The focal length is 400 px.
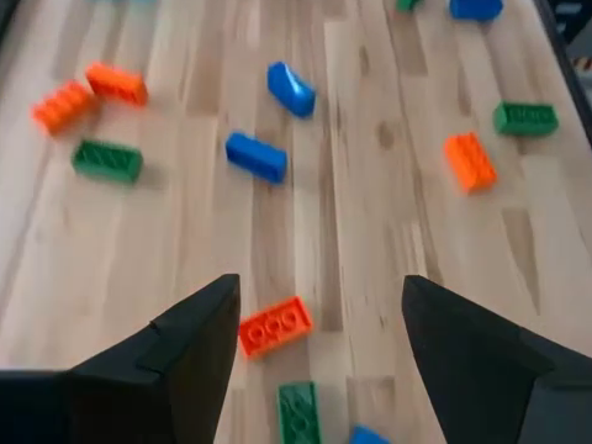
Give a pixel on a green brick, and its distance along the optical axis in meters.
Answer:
(297, 410), 0.321 meters

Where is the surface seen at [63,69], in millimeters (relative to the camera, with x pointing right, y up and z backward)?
(-286, 187, -486)

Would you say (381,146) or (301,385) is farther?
(381,146)

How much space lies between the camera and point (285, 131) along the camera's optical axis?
0.466 meters

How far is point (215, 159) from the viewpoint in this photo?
44.3cm

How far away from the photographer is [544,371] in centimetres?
6.0

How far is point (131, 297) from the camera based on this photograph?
37.1 cm

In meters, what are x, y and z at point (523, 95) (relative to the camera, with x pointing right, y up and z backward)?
(0.292, 0.162, -0.514)

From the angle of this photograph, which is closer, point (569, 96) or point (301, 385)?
point (301, 385)

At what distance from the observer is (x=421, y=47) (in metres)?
0.540

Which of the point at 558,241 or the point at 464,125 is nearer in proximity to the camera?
the point at 558,241

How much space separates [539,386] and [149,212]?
1.313ft

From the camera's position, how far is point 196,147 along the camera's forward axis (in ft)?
1.474

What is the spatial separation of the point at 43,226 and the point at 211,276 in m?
0.179

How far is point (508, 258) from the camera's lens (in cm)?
41.4

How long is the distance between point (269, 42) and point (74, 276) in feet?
1.217

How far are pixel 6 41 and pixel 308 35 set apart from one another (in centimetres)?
38.6

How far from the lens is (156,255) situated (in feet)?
1.281

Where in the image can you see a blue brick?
[369, 435]
